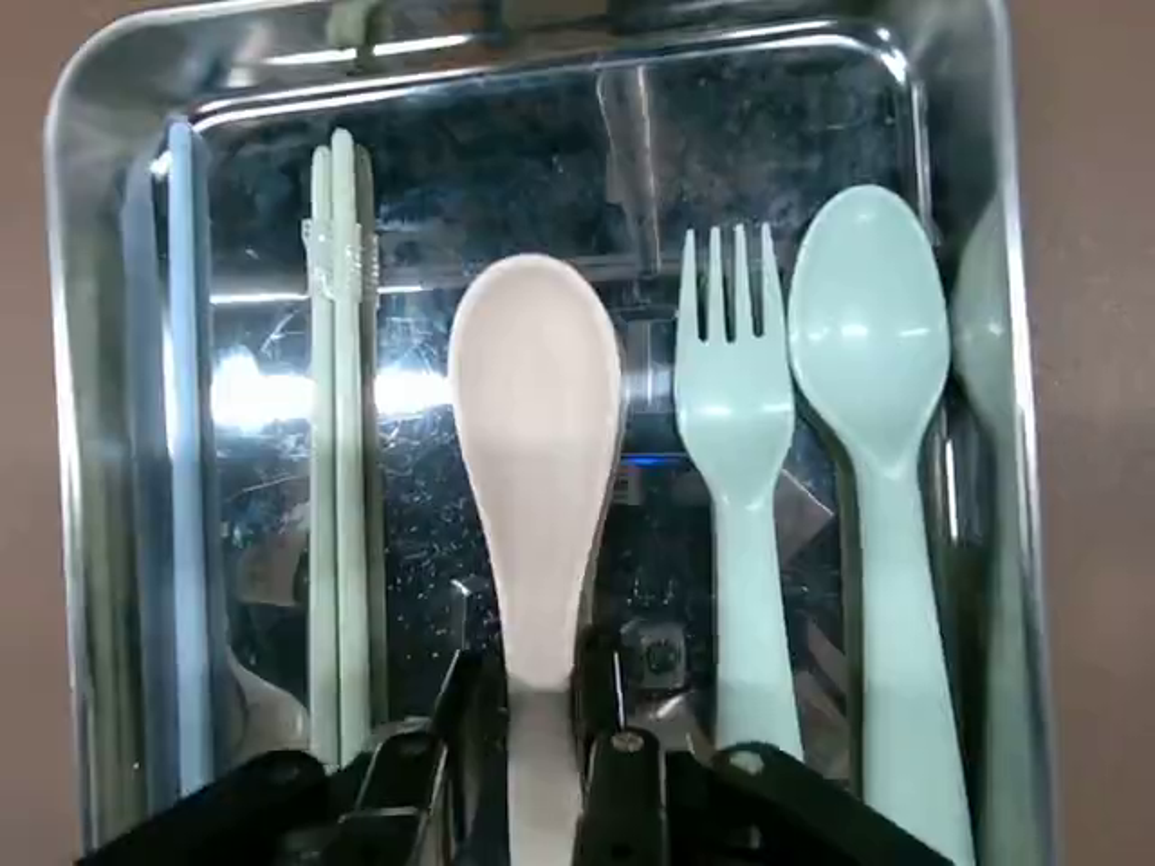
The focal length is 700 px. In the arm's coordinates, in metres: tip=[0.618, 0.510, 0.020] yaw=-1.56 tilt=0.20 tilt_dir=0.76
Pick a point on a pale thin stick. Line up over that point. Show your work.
Pale thin stick: pixel (318, 233)
Going straight down, the gripper lands at: (541, 680)
Error right in the image: about -0.055 m
Error up in the image: about 0.105 m
Image right, in the arm's axes = (cos(yaw), sin(yaw)) = (cos(-1.56), sin(-1.56)) = (0.011, -1.000)
Image up, in the arm's axes = (-sin(yaw), cos(yaw)) = (1.000, 0.011)
Move = error right * image right + error up * image up = -0.055 * (0.011, -1.000) + 0.105 * (1.000, 0.011) = (0.104, 0.056) m
Goal = tip + move = (0.618, 0.510) + (0.104, 0.056) = (0.722, 0.566) m
Length of the move = sqrt(0.104^2 + 0.056^2) = 0.118 m
Already lined up (within 0.02 m)? 0.118 >= 0.02, so no
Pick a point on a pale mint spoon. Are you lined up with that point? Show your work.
Pale mint spoon: pixel (868, 305)
Going straight down, the gripper lands at: (541, 680)
Error right in the image: about 0.070 m
Error up in the image: about 0.079 m
Image right, in the arm's axes = (cos(yaw), sin(yaw)) = (cos(-1.56), sin(-1.56)) = (0.011, -1.000)
Image up, in the arm's axes = (-sin(yaw), cos(yaw)) = (1.000, 0.011)
Move = error right * image right + error up * image up = 0.070 * (0.011, -1.000) + 0.079 * (1.000, 0.011) = (0.080, -0.069) m
Goal = tip + move = (0.618, 0.510) + (0.080, -0.069) = (0.698, 0.441) m
Length of the move = sqrt(0.080^2 + (-0.069)^2) = 0.106 m
Lined up (within 0.02 m)? 0.106 >= 0.02, so no
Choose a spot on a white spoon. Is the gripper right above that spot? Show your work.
White spoon: pixel (535, 361)
Going straight down, the gripper lands at: (541, 680)
Error right in the image: about 0.002 m
Error up in the image: about 0.069 m
Image right, in the arm's axes = (cos(yaw), sin(yaw)) = (cos(-1.56), sin(-1.56)) = (0.011, -1.000)
Image up, in the arm's axes = (-sin(yaw), cos(yaw)) = (1.000, 0.011)
Move = error right * image right + error up * image up = 0.002 * (0.011, -1.000) + 0.069 * (1.000, 0.011) = (0.069, -0.001) m
Goal = tip + move = (0.618, 0.510) + (0.069, -0.001) = (0.687, 0.509) m
Length of the move = sqrt(0.069^2 + (-0.001)^2) = 0.069 m
Lined up (within 0.02 m)? 0.069 >= 0.02, so no
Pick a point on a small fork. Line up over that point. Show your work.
Small fork: pixel (731, 383)
Going straight down, the gripper lands at: (541, 680)
Error right in the image: about 0.043 m
Error up in the image: about 0.065 m
Image right, in the arm's axes = (cos(yaw), sin(yaw)) = (cos(-1.56), sin(-1.56)) = (0.011, -1.000)
Image up, in the arm's axes = (-sin(yaw), cos(yaw)) = (1.000, 0.011)
Move = error right * image right + error up * image up = 0.043 * (0.011, -1.000) + 0.065 * (1.000, 0.011) = (0.065, -0.042) m
Goal = tip + move = (0.618, 0.510) + (0.065, -0.042) = (0.683, 0.468) m
Length of the move = sqrt(0.065^2 + (-0.042)^2) = 0.077 m
Already lined up (within 0.02 m)? 0.077 >= 0.02, so no
